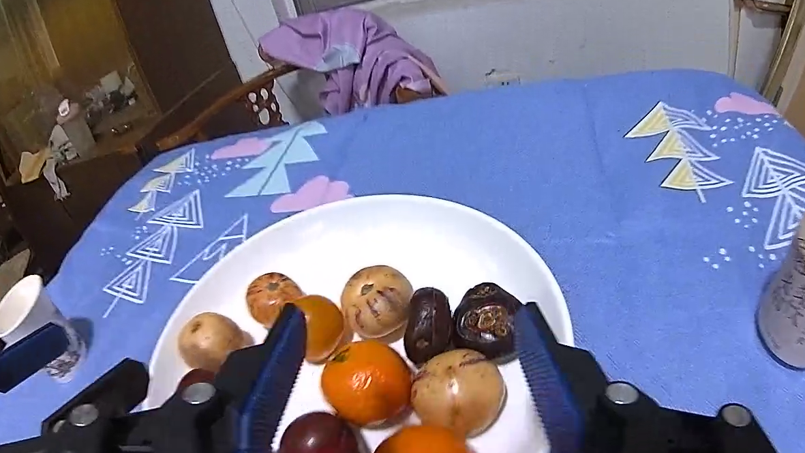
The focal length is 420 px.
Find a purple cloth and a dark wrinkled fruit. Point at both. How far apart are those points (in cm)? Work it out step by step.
Purple cloth: pixel (355, 48), depth: about 93.5 cm
Dark wrinkled fruit: pixel (427, 337), depth: about 20.0 cm
Difference in the image plane: about 45.5 cm
Depth difference = 93.5 - 20.0 = 73.5 cm
Straight-line distance = sqrt(difference in the image plane^2 + depth difference^2) = sqrt(45.5^2 + 73.5^2) = 86.4 cm
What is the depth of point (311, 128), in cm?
48.9
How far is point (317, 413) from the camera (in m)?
0.174
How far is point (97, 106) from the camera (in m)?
1.303
